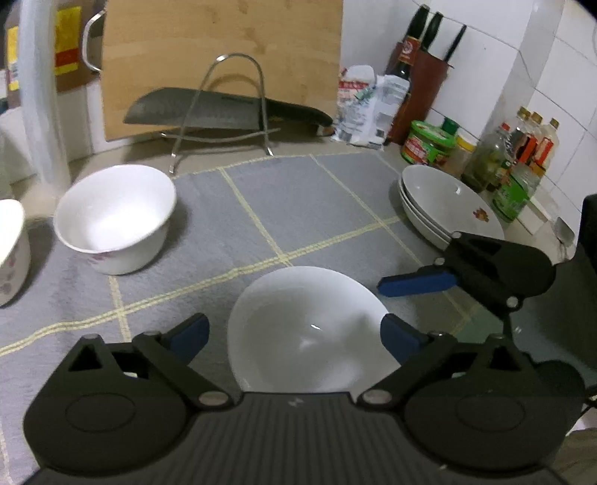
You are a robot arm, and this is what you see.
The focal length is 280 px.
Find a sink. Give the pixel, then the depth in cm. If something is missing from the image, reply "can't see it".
can't see it
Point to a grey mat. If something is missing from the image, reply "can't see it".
(299,209)
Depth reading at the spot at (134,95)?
23.6 centimetres
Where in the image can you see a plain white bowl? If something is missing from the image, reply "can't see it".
(306,332)
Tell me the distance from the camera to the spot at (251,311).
16.4 centimetres
